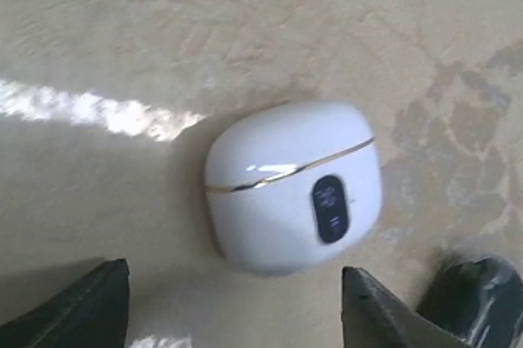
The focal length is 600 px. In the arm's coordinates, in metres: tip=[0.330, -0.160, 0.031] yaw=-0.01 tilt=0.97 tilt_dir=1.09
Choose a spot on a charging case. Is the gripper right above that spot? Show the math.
Charging case: pixel (292, 173)
Spot straight below the gripper: (193, 265)
Offset right in the picture ≈ 0.015 m
Offset up in the picture ≈ 0.026 m
Picture right, in the arm's axes = (cos(yaw), sin(yaw)) = (cos(-0.01), sin(-0.01)) = (1.000, -0.010)
Picture up, in the arm's axes = (-sin(yaw), cos(yaw)) = (0.010, 1.000)
Move = offset right × picture right + offset up × picture up = 0.015 × (1.000, -0.010) + 0.026 × (0.010, 1.000) = (0.015, 0.026) m
Target = tip + move = (0.330, -0.160) + (0.015, 0.026) = (0.345, -0.134) m
Length of the move = √(0.015² + 0.026²) = 0.030 m
Lined up (within 0.02 m)? 0.030 ≥ 0.02, so no
